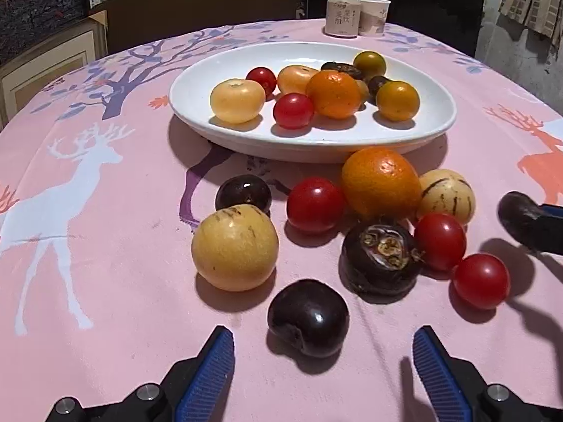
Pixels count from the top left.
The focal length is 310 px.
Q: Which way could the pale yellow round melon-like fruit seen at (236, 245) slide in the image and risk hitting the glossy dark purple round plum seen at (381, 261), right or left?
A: right
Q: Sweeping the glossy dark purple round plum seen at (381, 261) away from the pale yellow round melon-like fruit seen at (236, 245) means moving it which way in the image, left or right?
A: right
